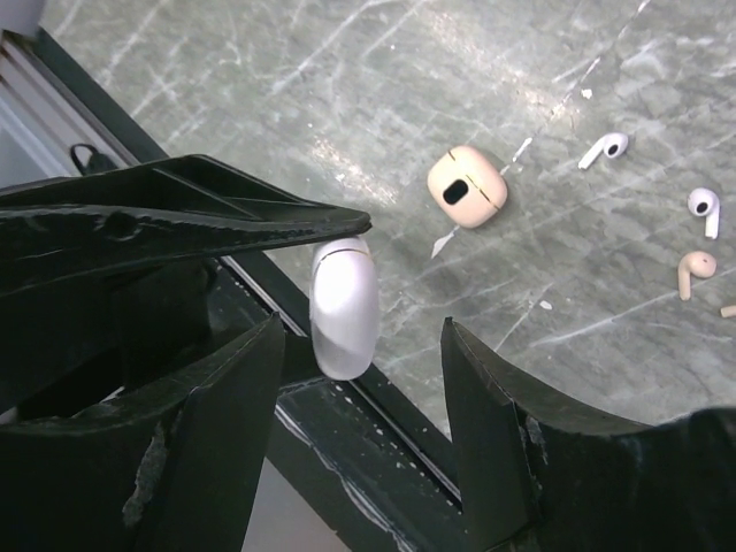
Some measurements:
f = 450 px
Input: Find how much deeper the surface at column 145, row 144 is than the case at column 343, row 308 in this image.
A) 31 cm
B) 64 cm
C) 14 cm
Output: A
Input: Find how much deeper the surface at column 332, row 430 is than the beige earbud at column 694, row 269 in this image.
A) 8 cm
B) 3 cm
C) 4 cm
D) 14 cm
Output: D
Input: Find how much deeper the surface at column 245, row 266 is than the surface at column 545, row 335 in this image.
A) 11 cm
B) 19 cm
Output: A
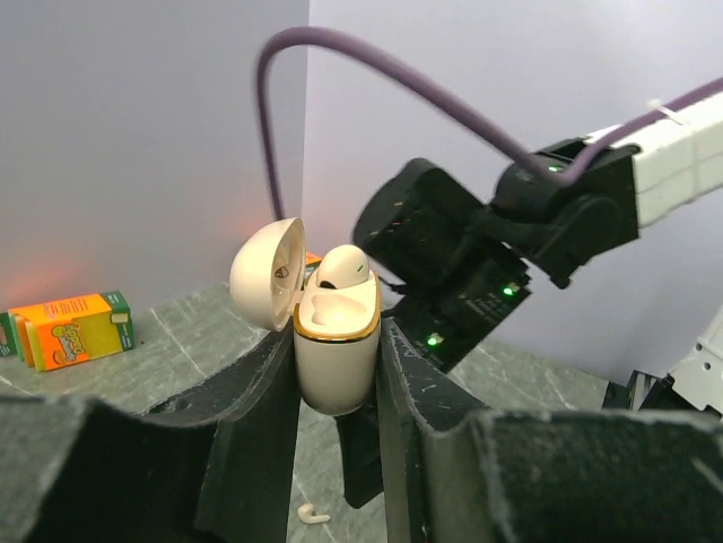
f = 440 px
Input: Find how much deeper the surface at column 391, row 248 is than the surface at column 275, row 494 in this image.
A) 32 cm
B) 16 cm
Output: B
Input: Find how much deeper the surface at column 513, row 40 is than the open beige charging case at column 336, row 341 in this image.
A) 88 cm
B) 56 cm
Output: B
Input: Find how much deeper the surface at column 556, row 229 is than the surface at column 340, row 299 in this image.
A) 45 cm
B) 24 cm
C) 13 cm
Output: C
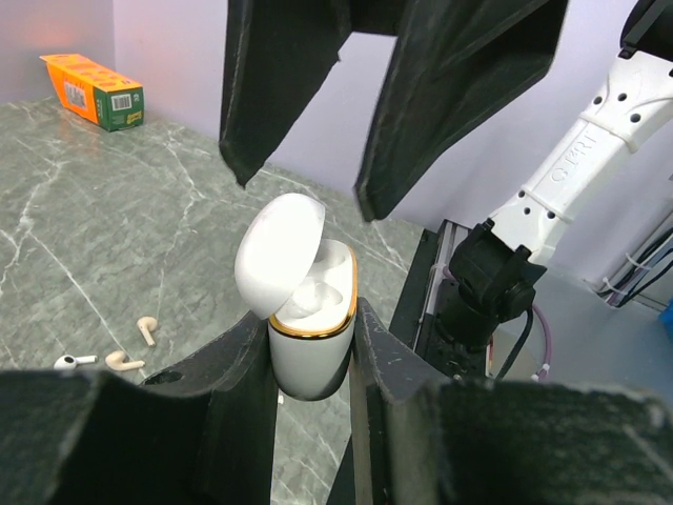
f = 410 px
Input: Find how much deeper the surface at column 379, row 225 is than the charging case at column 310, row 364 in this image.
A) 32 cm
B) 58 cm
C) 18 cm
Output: B
